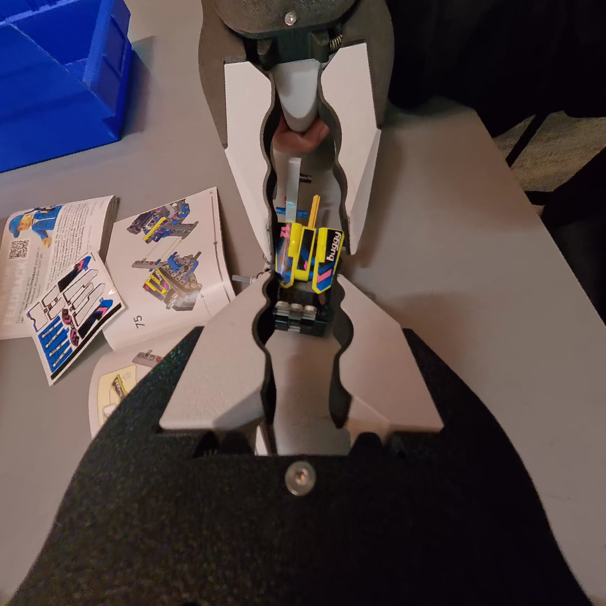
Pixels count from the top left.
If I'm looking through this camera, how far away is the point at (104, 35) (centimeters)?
Roughly 26.8 cm.

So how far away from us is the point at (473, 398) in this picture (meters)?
0.070 m or so.

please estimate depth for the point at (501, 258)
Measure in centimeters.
It's about 17.8 cm away.

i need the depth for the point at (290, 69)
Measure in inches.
5.8 in or so.

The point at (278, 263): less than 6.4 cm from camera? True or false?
False.

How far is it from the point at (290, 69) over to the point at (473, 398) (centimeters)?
18.6 cm

